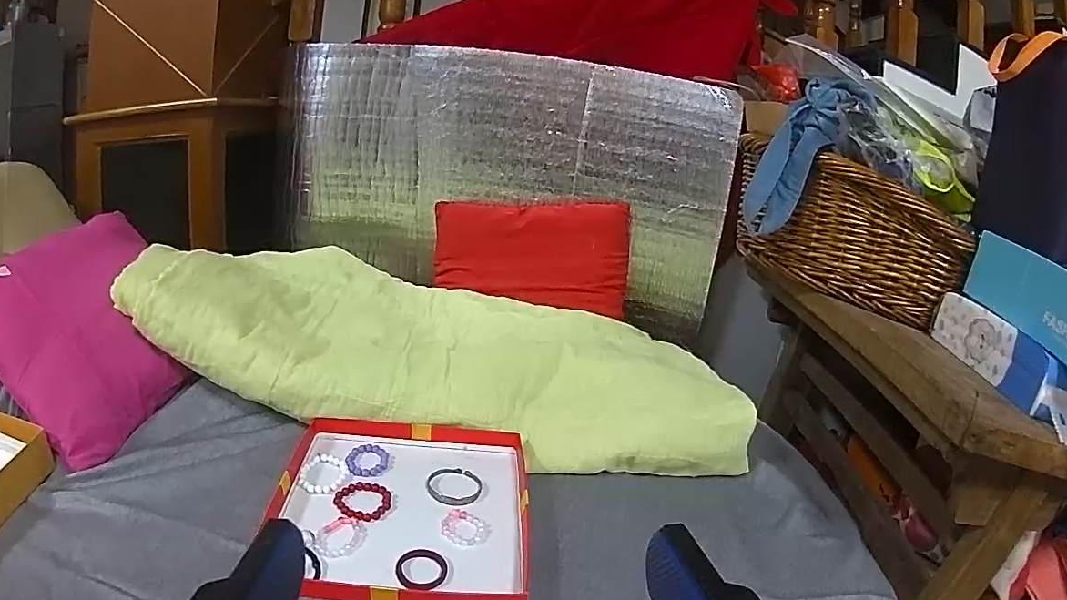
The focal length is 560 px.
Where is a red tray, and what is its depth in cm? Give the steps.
Position in the image: (523, 518)
Edges: (267, 506), (528, 525)
Size in pixels = sqrt((528 - 267)^2 + (525 - 506)^2) = 262 px
Physical size: about 28.2 cm
Depth = focal length * physical size / size in pixels = 560 * 28.2 / 262 = 60.3 cm
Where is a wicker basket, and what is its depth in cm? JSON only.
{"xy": [854, 245], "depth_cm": 68.1}
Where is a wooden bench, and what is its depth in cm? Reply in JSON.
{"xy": [943, 390], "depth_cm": 45.2}
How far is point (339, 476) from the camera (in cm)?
63.8
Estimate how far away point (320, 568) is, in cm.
51.0
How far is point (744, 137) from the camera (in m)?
0.851
